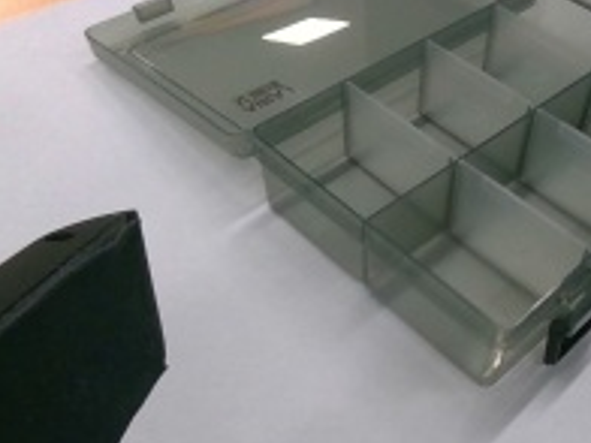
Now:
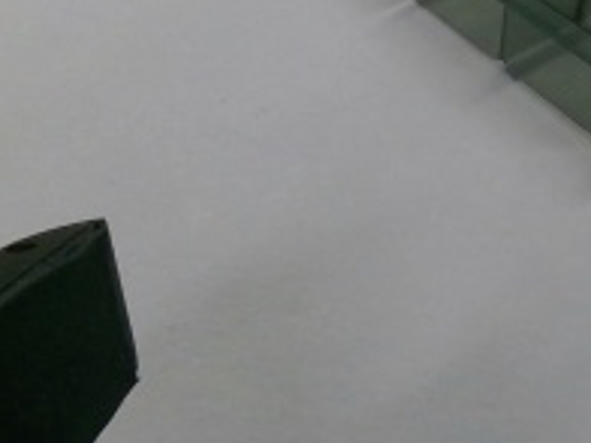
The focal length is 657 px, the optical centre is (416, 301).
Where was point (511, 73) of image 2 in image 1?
[377, 299]
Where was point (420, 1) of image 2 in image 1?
[275, 208]
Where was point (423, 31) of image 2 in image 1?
[281, 246]
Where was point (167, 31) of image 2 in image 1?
out of view
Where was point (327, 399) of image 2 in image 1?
out of view
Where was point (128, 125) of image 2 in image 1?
out of view
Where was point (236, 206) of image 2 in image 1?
out of view
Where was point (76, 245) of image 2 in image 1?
on the gripper
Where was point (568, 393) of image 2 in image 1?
out of view
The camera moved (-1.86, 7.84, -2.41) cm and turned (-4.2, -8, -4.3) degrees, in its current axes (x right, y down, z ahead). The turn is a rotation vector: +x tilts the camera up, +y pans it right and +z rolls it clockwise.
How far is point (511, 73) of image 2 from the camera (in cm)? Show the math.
Same point in image 1: (377, 299)
Lens distortion: small
With the camera's turn undone = (377, 299) rotated by (4.2, 8, 4.3) degrees = (471, 251)
Parallax in y = 251 - 73 = 178 px
Pixels from centre = 251 - 301 = -50 px
Depth = (focal length * move down - pixels from centre * move ahead) / parallax = (657 * 7.84 - (-50) * (-2.41)) / 178 = (5150.88 - 120.5) / 178 = 5030.38 / 178 = 28.3 cm
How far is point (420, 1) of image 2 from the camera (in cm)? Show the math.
Same point in image 1: (275, 208)
Lens distortion: small
With the camera's turn undone = (275, 208) rotated by (4.2, 8, 4.3) degrees = (377, 154)
Parallax in y = 154 - 1 = 153 px
Pixels from centre = 154 - 301 = -147 px
Depth = (focal length * move down - pixels from centre * move ahead) / parallax = (657 * 7.84 - (-147) * (-2.41)) / 153 = (5150.88 - 354.27) / 153 = 4796.61 / 153 = 31.4 cm
